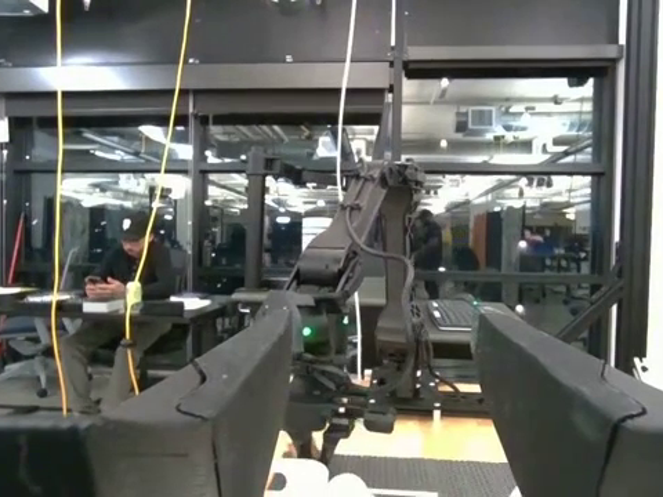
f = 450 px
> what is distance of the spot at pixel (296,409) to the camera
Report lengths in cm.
Estimated at 49.1 cm.
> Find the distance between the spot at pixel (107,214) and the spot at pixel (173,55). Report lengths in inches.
I'd say 43.7 in.
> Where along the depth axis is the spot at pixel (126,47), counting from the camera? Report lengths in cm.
Looks like 272.1 cm.
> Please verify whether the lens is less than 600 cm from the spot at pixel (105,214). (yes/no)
Yes
